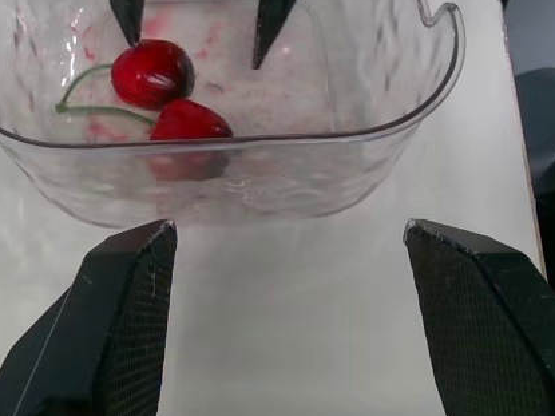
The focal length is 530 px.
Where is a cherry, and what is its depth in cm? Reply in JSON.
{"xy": [151, 74], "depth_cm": 19.7}
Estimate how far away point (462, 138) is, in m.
0.213
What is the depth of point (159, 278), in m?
0.089
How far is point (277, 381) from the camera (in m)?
0.169
